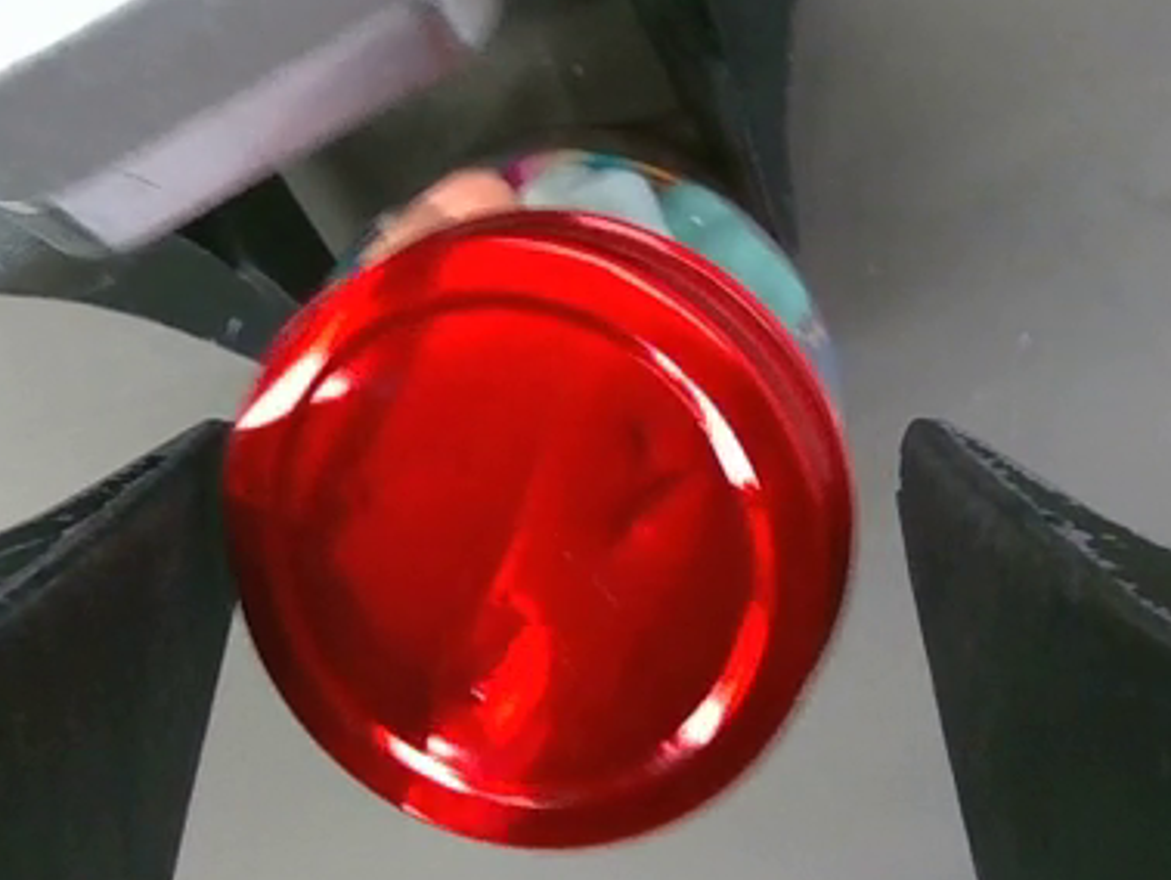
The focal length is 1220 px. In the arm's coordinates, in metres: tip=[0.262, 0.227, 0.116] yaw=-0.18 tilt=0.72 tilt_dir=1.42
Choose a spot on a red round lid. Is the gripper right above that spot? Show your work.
Red round lid: at (540, 503)
Where the gripper would land: (576, 454)
Offset right in the picture: about -0.003 m
Offset up in the picture: about 0.004 m
Picture right, in the arm's axes = (cos(yaw), sin(yaw)) = (cos(-0.18), sin(-0.18)) = (0.984, -0.179)
Picture up, in the arm's axes = (-sin(yaw), cos(yaw)) = (0.179, 0.984)
Move = offset right * picture right + offset up * picture up = -0.003 * (0.984, -0.179) + 0.004 * (0.179, 0.984) = (-0.002, 0.004) m
Target = tip + move = (0.262, 0.227) + (-0.002, 0.004) = (0.260, 0.231) m
Distance to move = sqrt((-0.002)^2 + 0.004^2) = 0.004 m
Lined up (within 0.02 m)? 0.004 < 0.02, so yes
